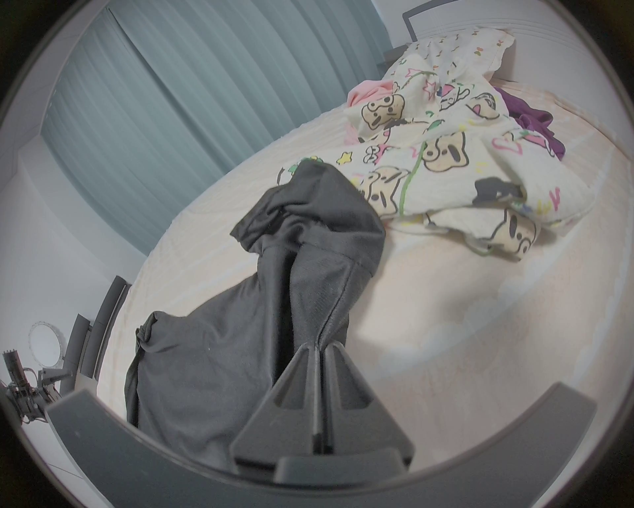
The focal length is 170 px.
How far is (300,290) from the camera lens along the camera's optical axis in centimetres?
10.7

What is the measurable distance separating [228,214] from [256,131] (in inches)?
42.85

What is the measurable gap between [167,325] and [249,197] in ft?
1.002

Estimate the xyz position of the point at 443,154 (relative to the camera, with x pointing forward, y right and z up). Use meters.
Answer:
(0.097, 0.094, 0.074)

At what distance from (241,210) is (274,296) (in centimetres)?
28.0

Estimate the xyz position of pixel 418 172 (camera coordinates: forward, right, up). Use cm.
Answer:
(10.8, 7.5, 6.0)

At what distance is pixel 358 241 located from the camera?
0.109 meters

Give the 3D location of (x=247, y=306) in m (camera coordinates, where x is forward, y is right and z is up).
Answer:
(0.155, -0.067, -0.051)

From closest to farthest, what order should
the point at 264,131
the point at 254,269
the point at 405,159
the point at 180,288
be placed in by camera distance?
1. the point at 405,159
2. the point at 254,269
3. the point at 180,288
4. the point at 264,131

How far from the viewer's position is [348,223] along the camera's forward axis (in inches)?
5.13

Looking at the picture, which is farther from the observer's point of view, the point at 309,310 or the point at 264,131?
the point at 264,131

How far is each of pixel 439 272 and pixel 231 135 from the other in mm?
1491

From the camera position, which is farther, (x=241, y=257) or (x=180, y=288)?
(x=180, y=288)

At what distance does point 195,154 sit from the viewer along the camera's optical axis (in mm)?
1077

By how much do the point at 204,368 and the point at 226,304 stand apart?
7.1cm

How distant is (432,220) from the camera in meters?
0.104

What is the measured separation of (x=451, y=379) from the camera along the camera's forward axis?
0.064 meters

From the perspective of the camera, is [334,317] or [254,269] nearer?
[334,317]

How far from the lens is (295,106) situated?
0.979 metres

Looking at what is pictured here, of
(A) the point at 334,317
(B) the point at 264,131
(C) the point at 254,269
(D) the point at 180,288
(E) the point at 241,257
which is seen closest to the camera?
(A) the point at 334,317

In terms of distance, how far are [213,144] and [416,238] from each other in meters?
1.530

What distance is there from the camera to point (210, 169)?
119.7 centimetres

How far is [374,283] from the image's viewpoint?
119 millimetres
